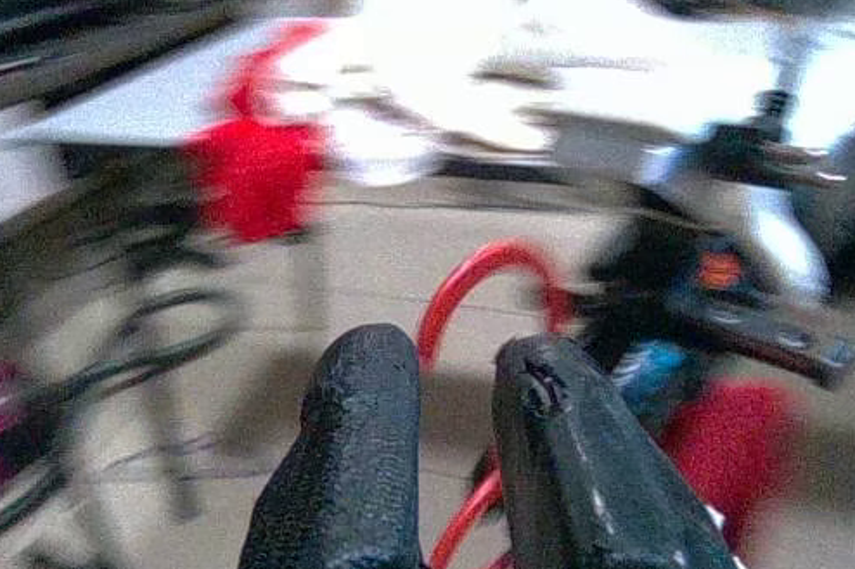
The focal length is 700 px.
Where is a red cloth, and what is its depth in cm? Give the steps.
Position in the image: (258, 165)
Edge pixels: (201, 132), (321, 132)
Size in the image = 321 - 201 = 120 px
Physical size ~ 11.9 cm
Distance from the camera = focal length * physical size / size in the image = 700 * 11.9 / 120 = 69.4 cm
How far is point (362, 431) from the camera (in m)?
0.070
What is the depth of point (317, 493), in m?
0.063
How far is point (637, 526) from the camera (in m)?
0.060
